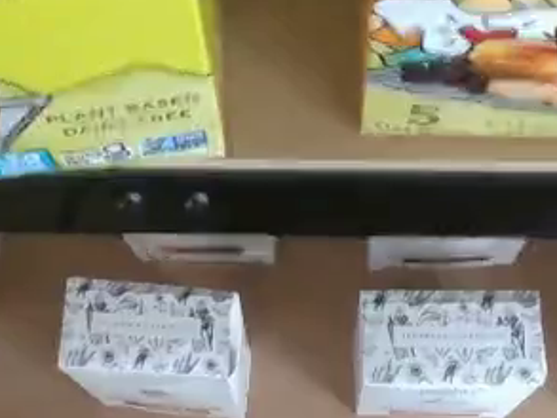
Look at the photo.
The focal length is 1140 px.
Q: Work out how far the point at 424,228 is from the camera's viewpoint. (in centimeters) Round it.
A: About 37 centimeters.
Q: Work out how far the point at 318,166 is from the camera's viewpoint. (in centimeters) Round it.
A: About 33 centimeters.
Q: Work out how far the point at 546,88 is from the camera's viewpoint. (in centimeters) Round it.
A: About 29 centimeters.
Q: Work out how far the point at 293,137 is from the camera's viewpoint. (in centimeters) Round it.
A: About 32 centimeters.
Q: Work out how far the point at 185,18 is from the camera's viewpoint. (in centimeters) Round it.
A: About 26 centimeters.
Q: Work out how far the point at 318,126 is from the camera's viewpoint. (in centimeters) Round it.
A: About 33 centimeters.
